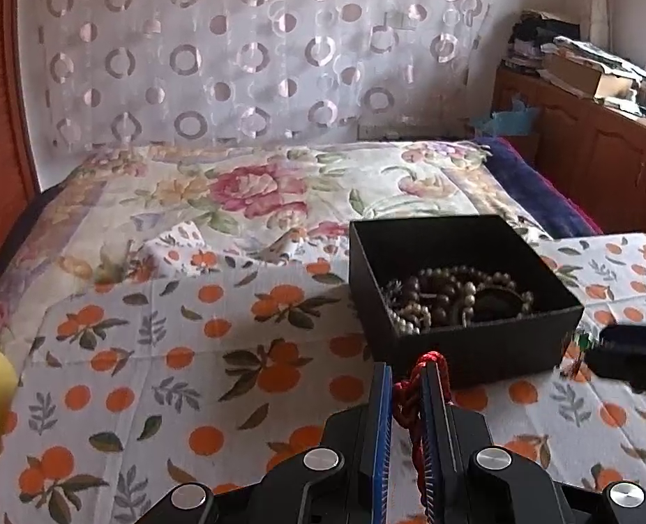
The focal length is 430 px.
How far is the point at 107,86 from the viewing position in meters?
1.76

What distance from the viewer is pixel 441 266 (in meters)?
0.34

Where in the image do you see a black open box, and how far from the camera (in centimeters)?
(477, 346), 23.1 centimeters

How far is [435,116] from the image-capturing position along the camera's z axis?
83.32 inches

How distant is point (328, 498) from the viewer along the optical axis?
7.3 centimetres

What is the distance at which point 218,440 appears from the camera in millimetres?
229

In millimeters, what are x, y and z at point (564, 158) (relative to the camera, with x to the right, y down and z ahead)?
(1052, -474, 1650)

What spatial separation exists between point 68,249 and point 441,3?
6.333ft

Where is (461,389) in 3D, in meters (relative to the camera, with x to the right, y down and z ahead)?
(0.086, 0.082, 0.255)

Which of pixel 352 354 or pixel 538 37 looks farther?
pixel 538 37

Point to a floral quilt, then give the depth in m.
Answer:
(268, 193), 1.110 m

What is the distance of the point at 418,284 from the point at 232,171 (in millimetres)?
1026

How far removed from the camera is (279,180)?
1.18 meters

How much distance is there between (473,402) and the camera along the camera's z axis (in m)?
0.24

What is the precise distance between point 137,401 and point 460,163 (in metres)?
1.27

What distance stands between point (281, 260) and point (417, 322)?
523 millimetres

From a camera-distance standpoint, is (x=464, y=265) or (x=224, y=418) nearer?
(x=224, y=418)

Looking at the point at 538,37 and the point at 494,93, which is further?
the point at 494,93

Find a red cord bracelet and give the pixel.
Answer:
[407,405]

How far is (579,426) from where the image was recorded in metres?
0.22
